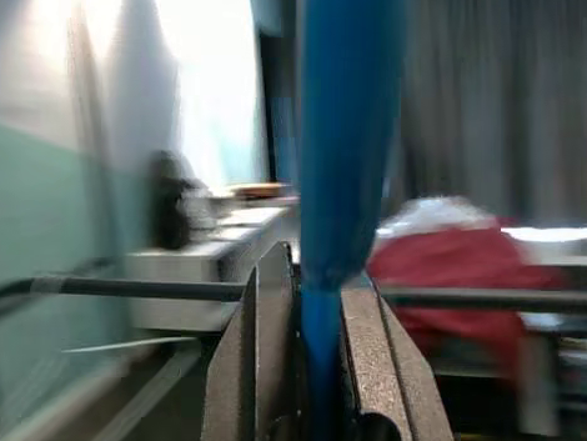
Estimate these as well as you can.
[request] Next, the distance between the surface at (295,315) and the surface at (377,204). Measure in millimeters.
[reply] 24
[request] I'd like to know the distance between the surface at (434,416) and the surface at (337,184). Measure in millimeters.
[reply] 35
[request] distance camera the surface at (434,416)
Measure in millimeters.
[reply] 72
